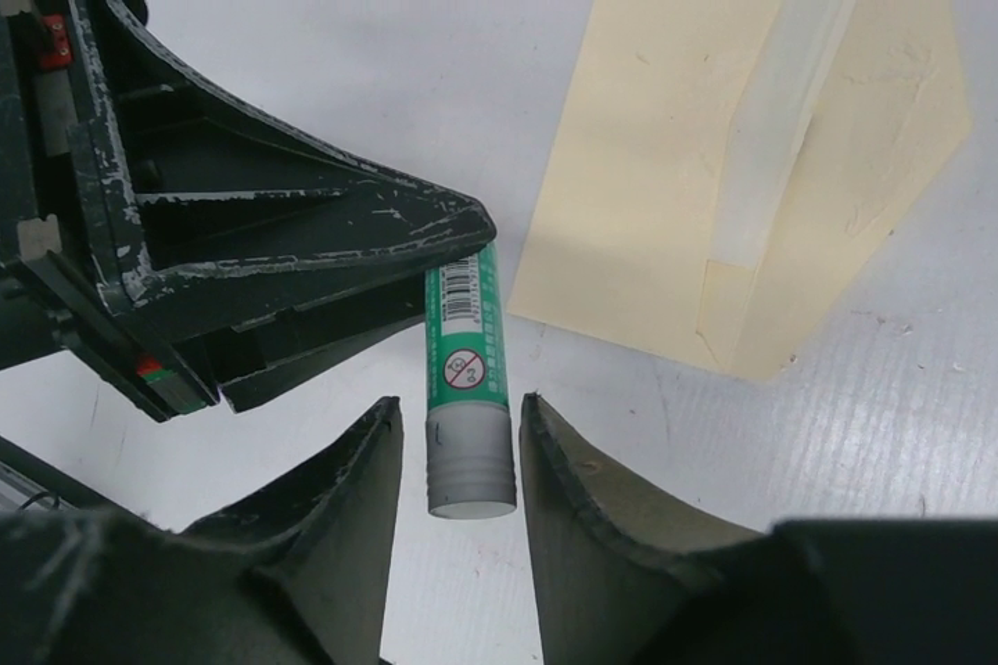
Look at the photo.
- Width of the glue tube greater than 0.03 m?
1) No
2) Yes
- 1
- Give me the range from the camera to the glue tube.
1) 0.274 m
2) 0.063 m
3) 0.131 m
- 3
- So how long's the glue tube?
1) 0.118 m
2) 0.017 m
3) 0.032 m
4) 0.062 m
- 4
